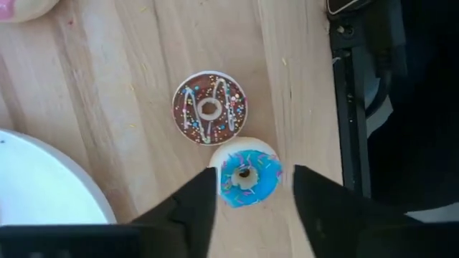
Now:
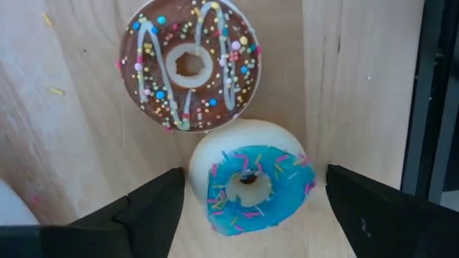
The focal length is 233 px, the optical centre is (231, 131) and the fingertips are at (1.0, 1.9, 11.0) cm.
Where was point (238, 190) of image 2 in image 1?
[238, 179]
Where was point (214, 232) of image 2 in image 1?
[225, 206]
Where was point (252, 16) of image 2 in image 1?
[242, 81]
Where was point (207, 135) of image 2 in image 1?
[220, 146]
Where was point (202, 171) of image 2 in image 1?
[217, 166]
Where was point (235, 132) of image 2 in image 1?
[235, 144]
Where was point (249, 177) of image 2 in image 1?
[245, 172]
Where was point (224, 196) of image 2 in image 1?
[230, 182]
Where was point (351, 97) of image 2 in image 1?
[301, 122]
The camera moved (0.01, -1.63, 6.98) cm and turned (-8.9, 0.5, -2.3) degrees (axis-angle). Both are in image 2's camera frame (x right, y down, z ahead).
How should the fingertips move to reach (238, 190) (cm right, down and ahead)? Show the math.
Match in image 1: (238, 179)
Lens distortion: small
Corrected for the turn = (238, 179) rotated by (8.9, -0.5, 2.3) degrees = (235, 142)
Parallax in y = 142 - 190 = -48 px
Pixels from centre = 142 - 131 = 11 px
Depth = (focal length * move down - pixels from centre * move ahead) / parallax = (233 * (-1.63) - 11 * 6.98) / (-48) = (-379.79 - 76.78) / (-48) = -456.57 / (-48) = 9.5 cm
Right of the camera = (x - centre x) * depth / focal length = (238 - 231) * 9.5 / 233 = 0.3 cm
Down from the camera = (y - centre y) * depth / focal length = (190 - 131) * 9.5 / 233 = 2.4 cm
Offset = (right, down, depth) - fingertips = (0.3, 2.4, 9.5) - (1.0, 1.9, 11.0) = (-0.7, 0.5, -1.5) cm
Between the fingers? yes
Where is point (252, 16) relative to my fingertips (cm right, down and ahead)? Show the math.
Match in image 1: (242, 81)
Lens distortion: small
Corrected for the turn = (242, 81) rotated by (8.9, -0.5, 2.3) degrees = (243, 42)
Parallax in y = 42 - 16 = 26 px
Pixels from centre = 42 - 131 = -89 px
Depth = (focal length * move down - pixels from centre * move ahead) / parallax = (233 * (-1.63) - (-89) * 6.98) / 26 = (-379.79 - (-621.22)) / 26 = 241.43 / 26 = 9.3 cm
Right of the camera = (x - centre x) * depth / focal length = (252 - 231) * 9.3 / 233 = 0.8 cm
Down from the camera = (y - centre y) * depth / focal length = (16 - 131) * 9.3 / 233 = -4.6 cm
Offset = (right, down, depth) - fingertips = (0.8, -4.6, 9.3) - (1.0, 1.9, 11.0) = (-0.2, -6.5, -1.7) cm
Between the fingers? no
